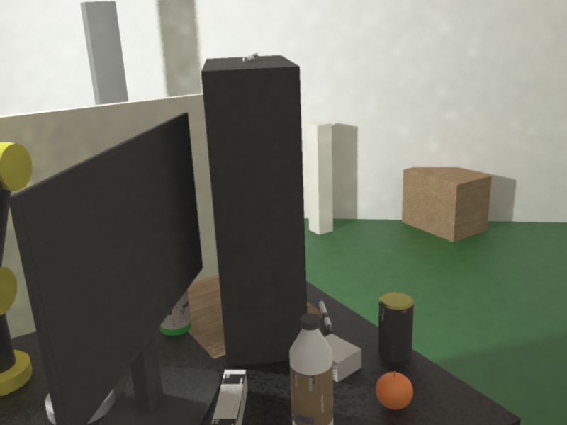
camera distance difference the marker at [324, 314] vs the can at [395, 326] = 188 millimeters
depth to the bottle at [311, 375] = 868 millimeters
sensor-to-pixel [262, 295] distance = 1056 millimeters
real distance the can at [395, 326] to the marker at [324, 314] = 224 millimeters
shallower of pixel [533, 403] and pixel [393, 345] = pixel [393, 345]
